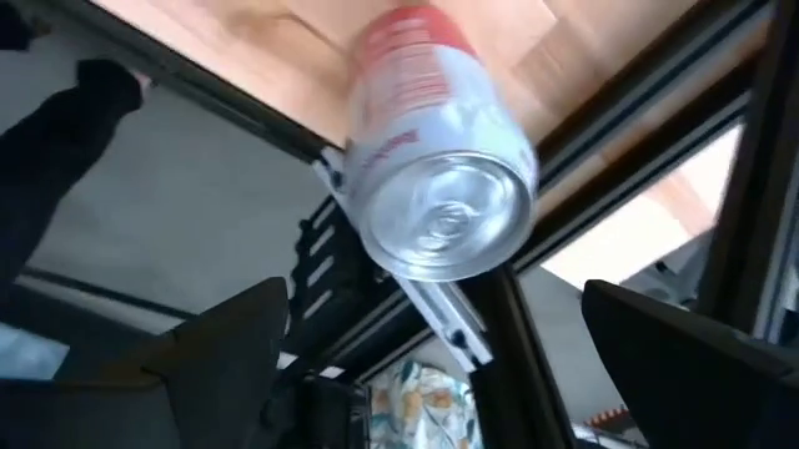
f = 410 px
Operator: If the camera may only move in a straight line, which of the can located at x=436, y=175 or the black frame rail located at x=509, y=334 is the shorter trip to bump?
Robot: the can
Operator: Advising a photographer using on-camera flash on two matching objects: which risks being overexposed, the black frame rail located at x=509, y=334 or the can located at x=436, y=175?
Robot: the can
